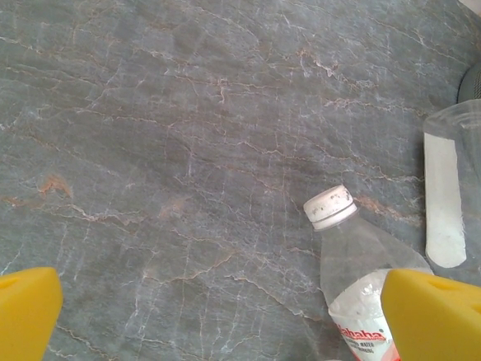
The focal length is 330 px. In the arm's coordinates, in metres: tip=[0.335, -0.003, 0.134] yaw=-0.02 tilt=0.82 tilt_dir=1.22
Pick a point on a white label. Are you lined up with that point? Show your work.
White label: at (367, 338)
Going straight down, the gripper lands at: (159, 276)
Gap right in the image ≈ 0.116 m
Gap up in the image ≈ -0.035 m
Image right, in the arm's axes = (cos(yaw), sin(yaw)) = (cos(-0.02), sin(-0.02)) = (1.000, -0.020)
Image up, in the arm's axes = (-sin(yaw), cos(yaw)) = (0.020, 1.000)
Move = gap right × image right + gap up × image up = 0.116 × (1.000, -0.020) + (-0.035) × (0.020, 1.000) = (0.115, -0.037) m
Goal = tip + move = (0.335, -0.003) + (0.115, -0.037) = (0.450, -0.040) m
Length of the move = √(0.115² + (-0.037)²) = 0.121 m
Lined up (within 0.02 m)? 0.121 ≥ 0.02, so no
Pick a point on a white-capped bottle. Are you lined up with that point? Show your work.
White-capped bottle: at (361, 253)
Going straight down, the gripper lands at: (159, 276)
Gap right in the image ≈ 0.115 m
Gap up in the image ≈ 0.012 m
Image right, in the arm's axes = (cos(yaw), sin(yaw)) = (cos(-0.02), sin(-0.02)) = (1.000, -0.020)
Image up, in the arm's axes = (-sin(yaw), cos(yaw)) = (0.020, 1.000)
Move = gap right × image right + gap up × image up = 0.115 × (1.000, -0.020) + 0.012 × (0.020, 1.000) = (0.115, 0.010) m
Goal = tip + move = (0.335, -0.003) + (0.115, 0.010) = (0.450, 0.007) m
Length of the move = √(0.115² + 0.010²) = 0.115 m
Lined up (within 0.02 m)? 0.115 ≥ 0.02, so no
